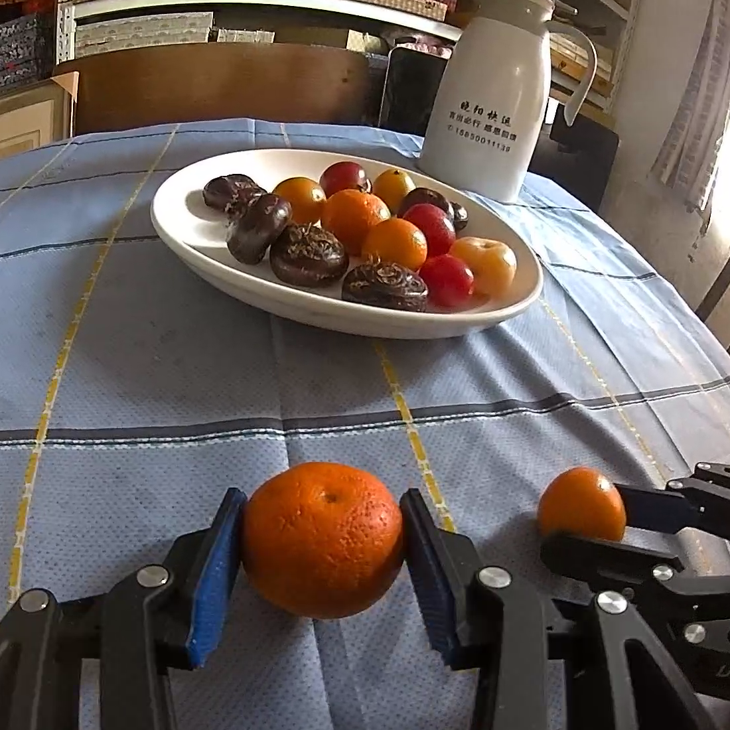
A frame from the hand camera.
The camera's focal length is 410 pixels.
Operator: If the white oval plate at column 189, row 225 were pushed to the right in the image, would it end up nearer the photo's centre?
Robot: Yes
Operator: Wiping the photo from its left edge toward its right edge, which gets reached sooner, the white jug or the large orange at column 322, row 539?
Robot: The large orange
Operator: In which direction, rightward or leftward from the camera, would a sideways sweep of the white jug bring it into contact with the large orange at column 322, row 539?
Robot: Leftward
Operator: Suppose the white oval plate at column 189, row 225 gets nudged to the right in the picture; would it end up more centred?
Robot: Yes
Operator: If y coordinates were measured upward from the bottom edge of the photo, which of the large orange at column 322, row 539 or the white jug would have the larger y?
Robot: The white jug
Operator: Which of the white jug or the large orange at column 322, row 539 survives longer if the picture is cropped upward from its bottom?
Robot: The white jug
